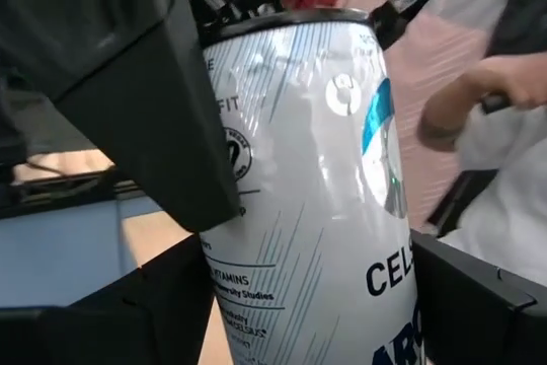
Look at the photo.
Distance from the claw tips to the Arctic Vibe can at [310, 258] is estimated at 4 cm.
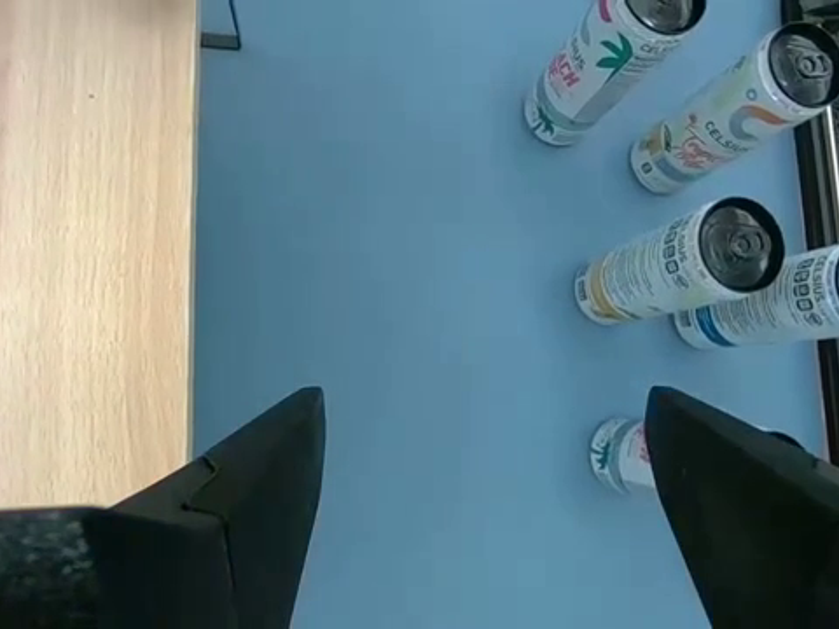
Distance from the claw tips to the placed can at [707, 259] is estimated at 24 cm.
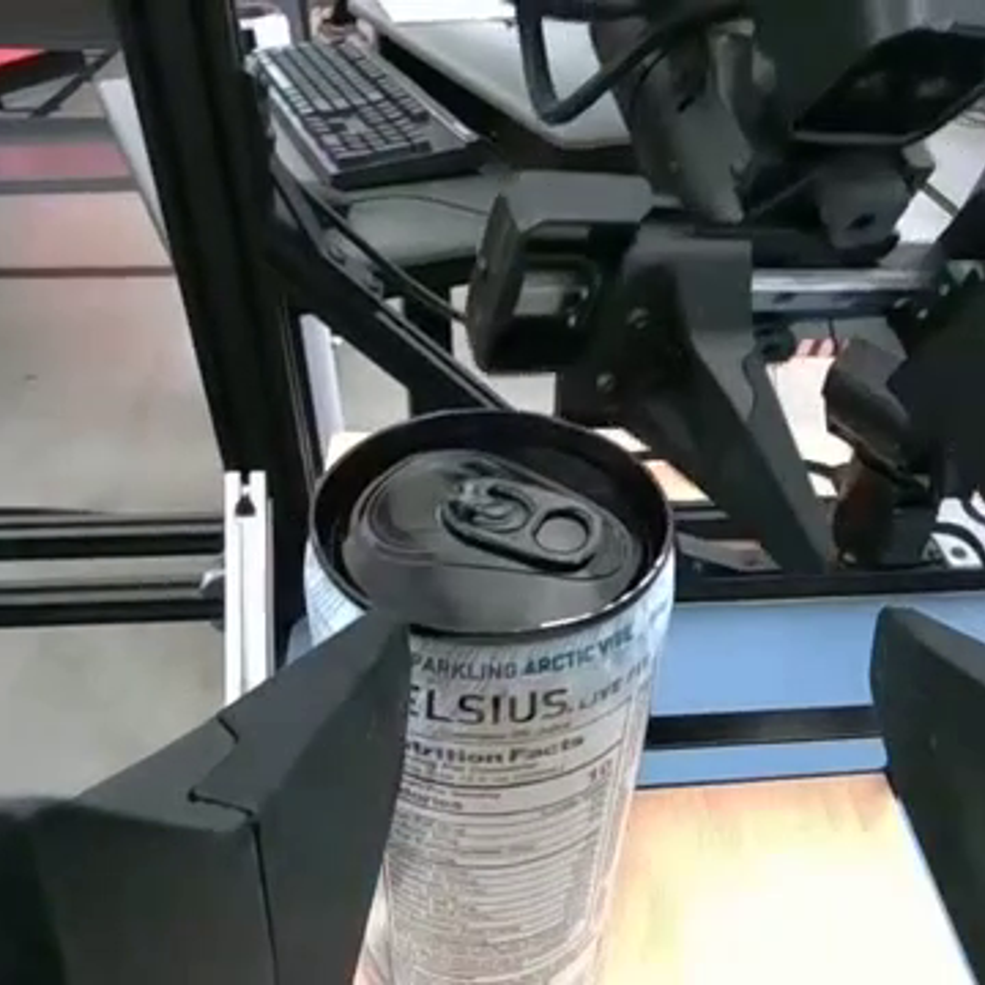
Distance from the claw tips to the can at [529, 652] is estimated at 2 cm.
